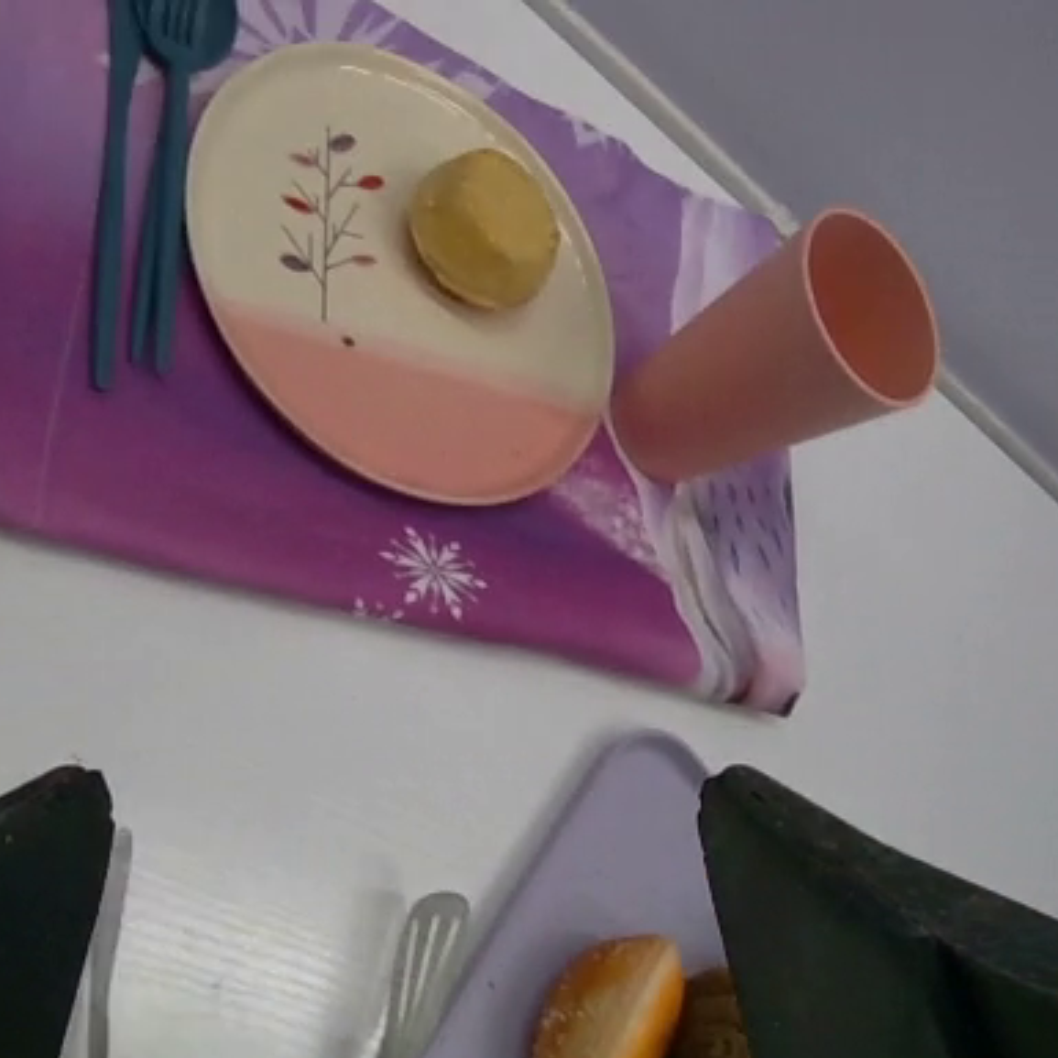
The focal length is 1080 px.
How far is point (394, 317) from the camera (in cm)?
44.7
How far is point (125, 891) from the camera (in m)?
0.348
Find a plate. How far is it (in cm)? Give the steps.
Pixel: (443, 399)
Opposite edges: (218, 92), (577, 451)
Apparent size = √((577 − 218)² + (451 − 92)²) = 508 px
Actual size ≈ 20.7 cm
Distance from the camera = focal length × actual size ÷ apparent size = 1080 × 20.7 ÷ 508 = 44.0 cm
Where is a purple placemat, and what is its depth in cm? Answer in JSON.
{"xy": [625, 575], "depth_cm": 48.5}
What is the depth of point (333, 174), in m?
0.446
